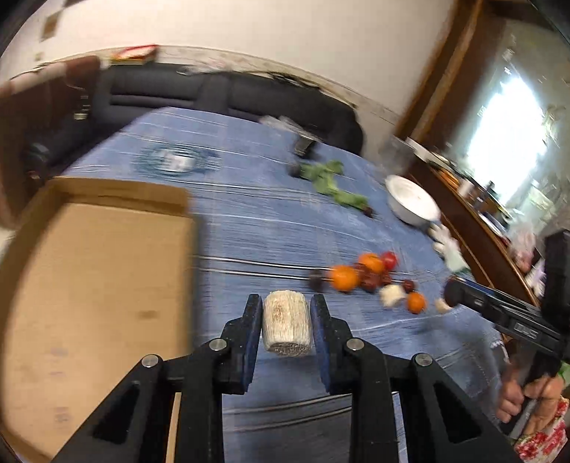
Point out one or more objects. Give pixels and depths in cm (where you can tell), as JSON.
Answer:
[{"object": "pale cylindrical chunk", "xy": [286, 327], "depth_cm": 10.3}, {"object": "dark sofa", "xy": [213, 94], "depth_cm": 106.7}, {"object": "dark round fruit", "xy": [317, 281], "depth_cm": 24.0}, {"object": "cardboard box", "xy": [84, 288]}]

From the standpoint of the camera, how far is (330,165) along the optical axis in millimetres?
524

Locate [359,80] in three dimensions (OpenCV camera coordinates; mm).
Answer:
(519, -1067, 1287)

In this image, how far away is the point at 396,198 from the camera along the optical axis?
1.475ft

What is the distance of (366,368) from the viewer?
0.06 metres

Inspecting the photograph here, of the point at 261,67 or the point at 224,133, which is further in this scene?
the point at 261,67

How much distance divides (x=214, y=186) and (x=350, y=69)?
4.906ft

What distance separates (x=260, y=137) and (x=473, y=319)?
0.65 m

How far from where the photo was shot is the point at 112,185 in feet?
0.69

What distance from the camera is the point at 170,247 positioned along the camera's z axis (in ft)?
0.73

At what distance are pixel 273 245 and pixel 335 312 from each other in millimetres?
110

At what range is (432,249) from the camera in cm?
42.3

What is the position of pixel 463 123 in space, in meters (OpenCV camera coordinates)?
(1.051, -0.655, 0.920)

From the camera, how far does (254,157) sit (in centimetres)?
44.9

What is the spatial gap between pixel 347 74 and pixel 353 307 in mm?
1586

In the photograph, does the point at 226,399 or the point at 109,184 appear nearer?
the point at 226,399

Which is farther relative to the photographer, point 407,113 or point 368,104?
point 368,104

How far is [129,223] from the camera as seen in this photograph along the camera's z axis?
22.0 centimetres
